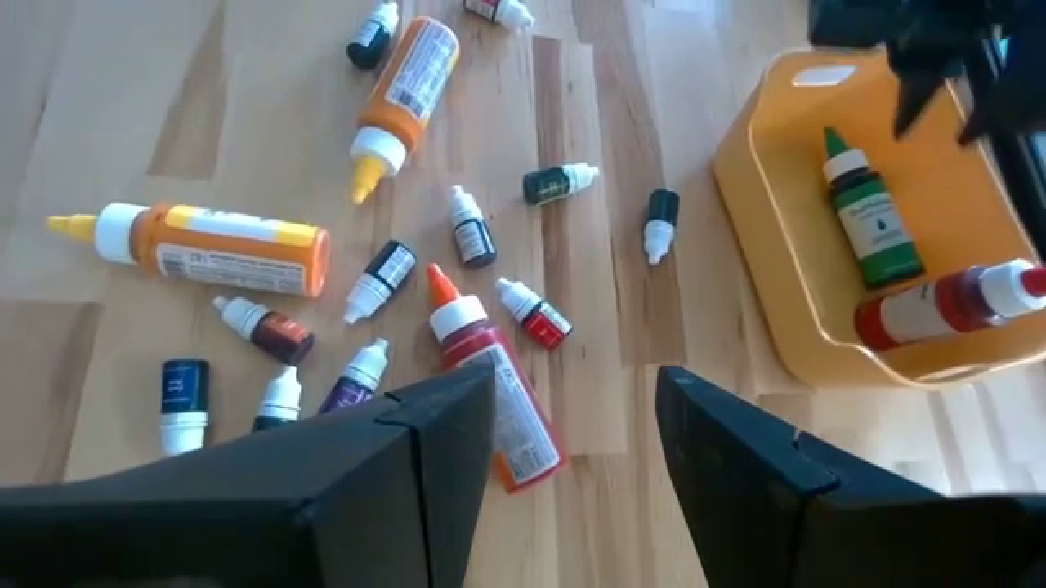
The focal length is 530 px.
[request] Work out how long the green-capped food coloring bottle near (865, 208) is. [cm] Reply in plain English.
[reply] The physical length of the green-capped food coloring bottle near (865, 208) comes to roughly 12.0 centimetres.
[request] Depth reading at the large orange-labelled bottle near (206, 247) in cm? Reply in plain English.
[reply] The distance between the lens and the large orange-labelled bottle near (206, 247) is 24.0 centimetres.
[request] How far into the scene is the red bottle near (947, 306), counting from the camera in cm? Reply in plain English.
[reply] The range from the camera to the red bottle near (947, 306) is 30.4 centimetres.
